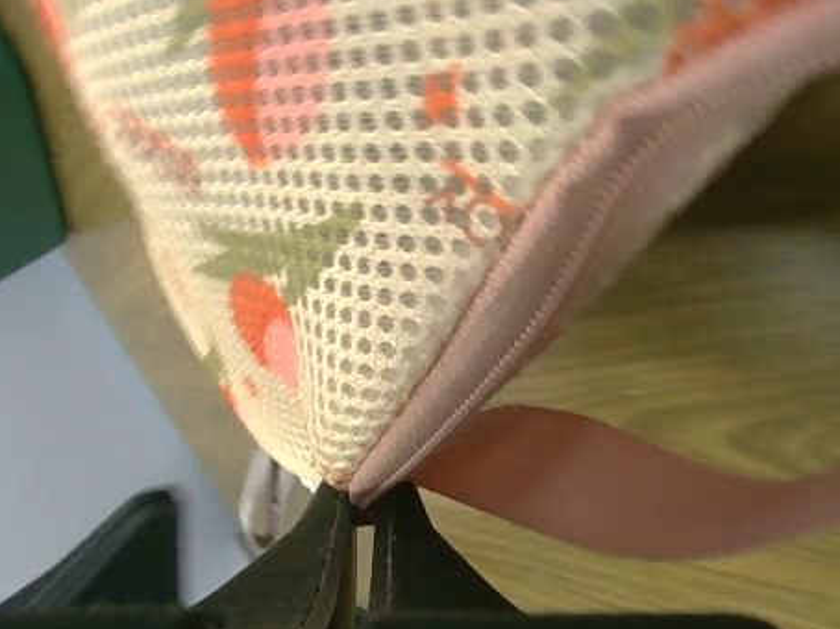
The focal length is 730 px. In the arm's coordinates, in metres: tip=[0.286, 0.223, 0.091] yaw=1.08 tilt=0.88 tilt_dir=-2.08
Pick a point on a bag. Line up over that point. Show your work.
Bag: at (389, 152)
Spot straight below the gripper: (599, 326)
Offset right in the image: about -0.009 m
Offset up in the image: about 0.067 m
Image right, in the arm's axes = (cos(yaw), sin(yaw)) = (cos(1.08), sin(1.08)) = (0.471, 0.882)
Image up, in the arm's axes = (-sin(yaw), cos(yaw)) = (-0.882, 0.471)
Move = offset right * image right + offset up * image up = -0.009 * (0.471, 0.882) + 0.067 * (-0.882, 0.471) = (-0.063, 0.024) m
Target = tip + move = (0.286, 0.223) + (-0.063, 0.024) = (0.223, 0.247) m
Length of the move = sqrt((-0.063)^2 + 0.024^2) = 0.067 m
Lined up before moving (within 0.02 m)? 0.067 >= 0.02, so no
